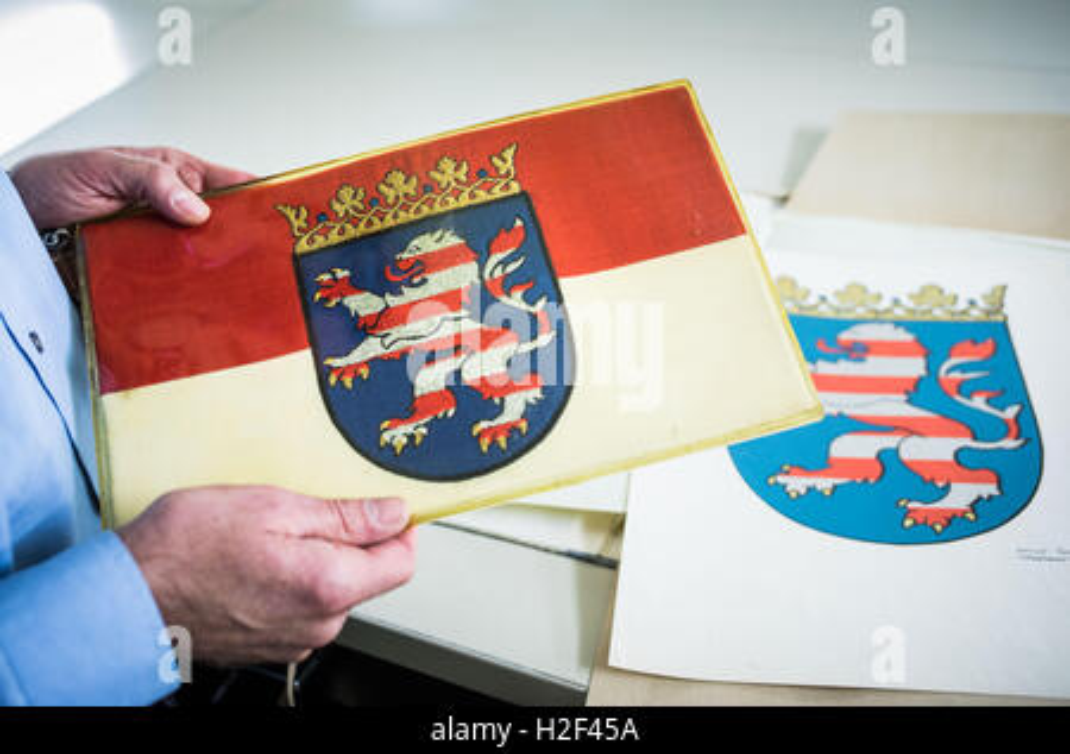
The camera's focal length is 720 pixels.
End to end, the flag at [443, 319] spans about 31 centimetres.
